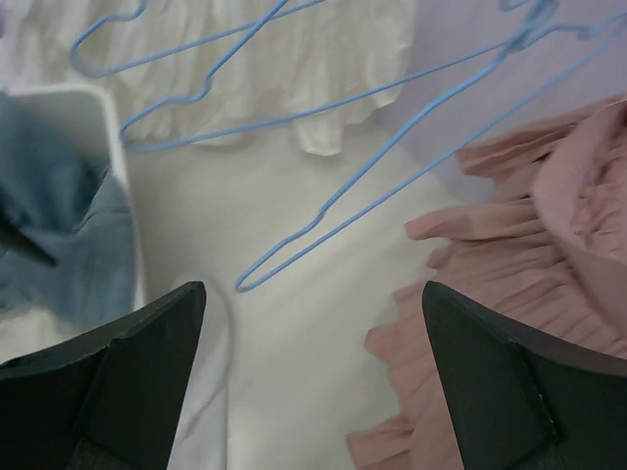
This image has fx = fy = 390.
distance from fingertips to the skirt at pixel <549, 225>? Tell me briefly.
The skirt at pixel <549, 225> is located 18cm from the end effector's fingertips.
